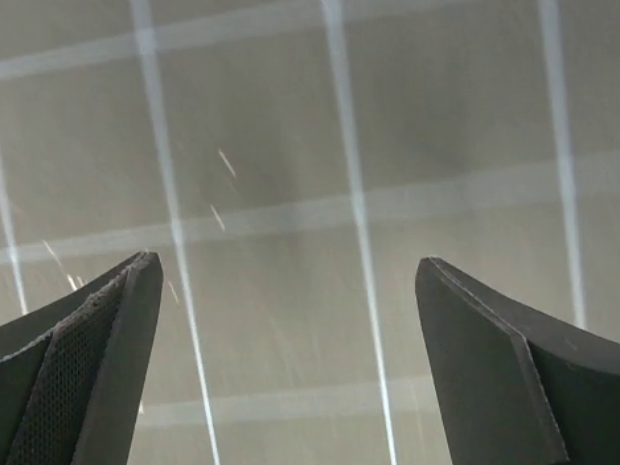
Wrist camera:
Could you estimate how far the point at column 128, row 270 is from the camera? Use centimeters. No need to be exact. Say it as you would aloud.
Thirteen centimetres
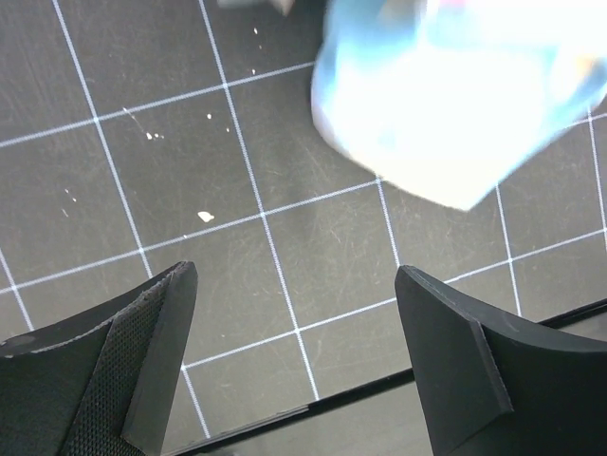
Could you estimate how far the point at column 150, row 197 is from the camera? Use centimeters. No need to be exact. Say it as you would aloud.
Thirty centimetres
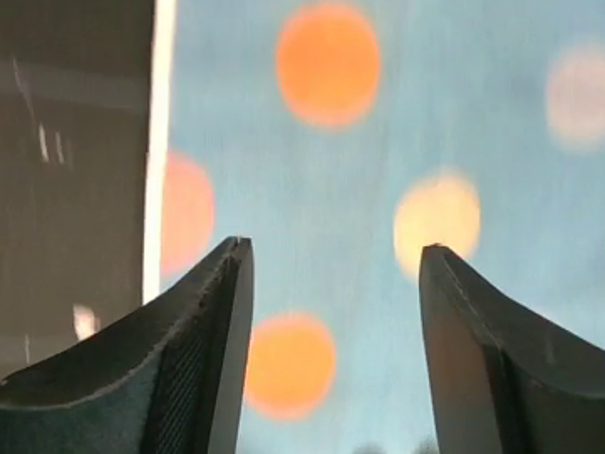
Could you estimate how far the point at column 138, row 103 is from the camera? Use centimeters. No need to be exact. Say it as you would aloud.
Twenty-five centimetres
